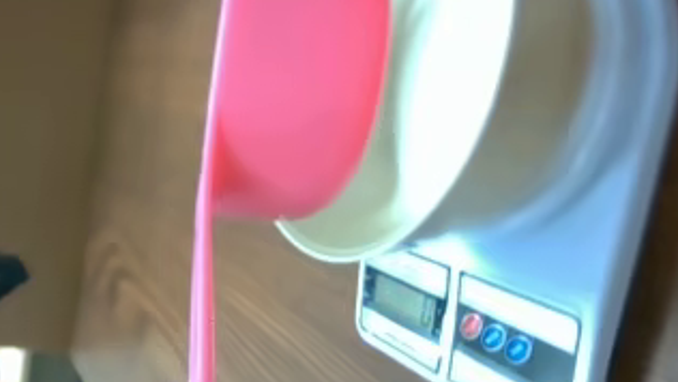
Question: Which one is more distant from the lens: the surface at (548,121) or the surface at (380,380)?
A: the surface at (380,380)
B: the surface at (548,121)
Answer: A

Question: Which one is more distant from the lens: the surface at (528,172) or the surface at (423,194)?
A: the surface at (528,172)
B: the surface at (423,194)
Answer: B

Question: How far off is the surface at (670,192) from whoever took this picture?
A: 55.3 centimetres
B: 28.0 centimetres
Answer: B

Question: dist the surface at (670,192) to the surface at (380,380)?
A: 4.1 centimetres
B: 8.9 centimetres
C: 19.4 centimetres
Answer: C

